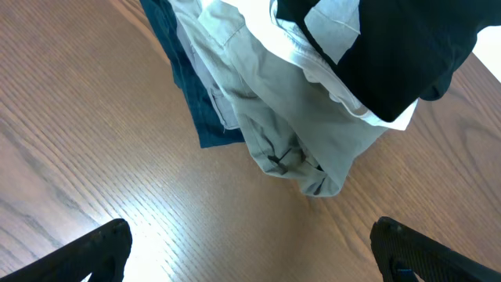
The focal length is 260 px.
How should I move — left/right, up/down — so the gripper aims at the black garment seen at (411,48)? (Unit: m) Answer: 0.137 meters right, then 0.049 meters up
How should I move — left/right, up/down — so the gripper aims at the white garment seen at (279,34)? (Unit: m) Answer: 0.025 meters right, then 0.058 meters up
Along the approach axis only, how far from the fingertips to the black garment seen at (411,48)? (Unit: m) Answer: about 0.160 meters
Which direction, left or right, aligns the end effector with the navy garment seen at (214,136)? Answer: left
I'd like the distance from the camera to the navy garment seen at (214,136). (Unit: m) Answer: about 0.305 meters
